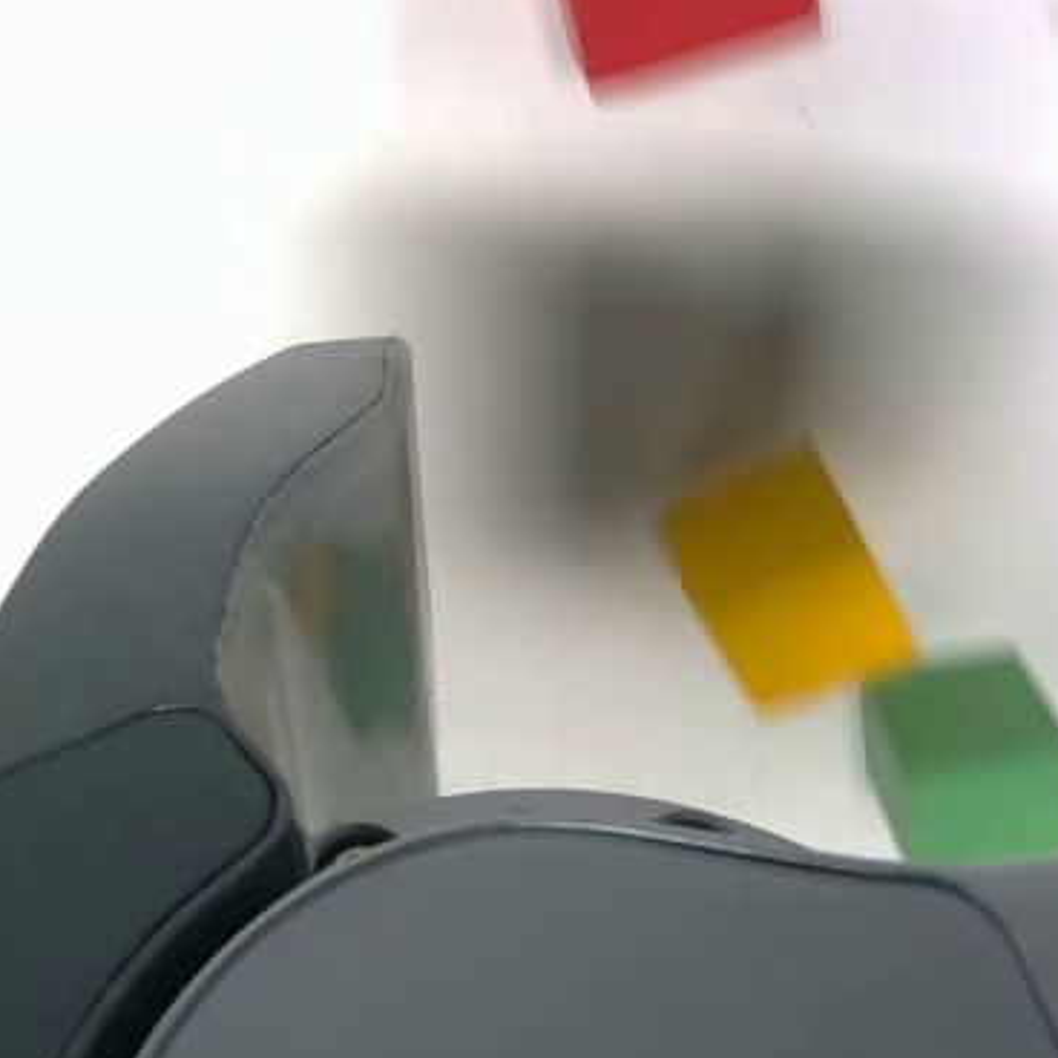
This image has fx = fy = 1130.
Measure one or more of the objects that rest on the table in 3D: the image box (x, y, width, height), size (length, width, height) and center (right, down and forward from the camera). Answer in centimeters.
1. yellow cube: [667, 448, 250, 259]; [4.0, 3.9, 3.9]; [6.0, 1.1, 27.7] cm

